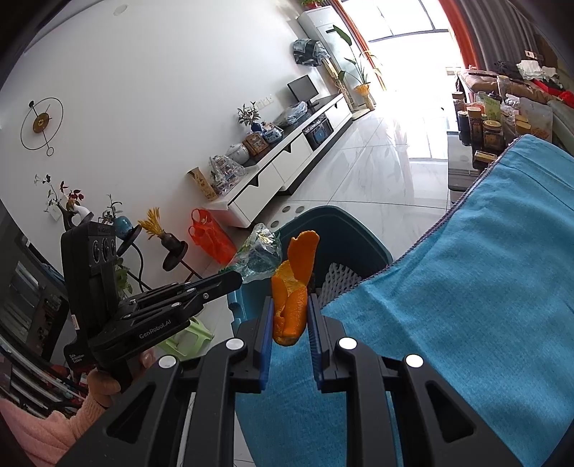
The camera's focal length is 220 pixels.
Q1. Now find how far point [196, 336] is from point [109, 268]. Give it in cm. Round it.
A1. 128

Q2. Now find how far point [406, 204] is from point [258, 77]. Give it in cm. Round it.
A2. 192

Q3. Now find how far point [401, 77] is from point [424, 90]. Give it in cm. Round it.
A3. 40

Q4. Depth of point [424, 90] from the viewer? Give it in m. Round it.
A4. 2.18

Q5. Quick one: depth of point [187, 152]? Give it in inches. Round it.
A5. 59

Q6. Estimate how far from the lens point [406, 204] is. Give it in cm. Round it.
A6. 119

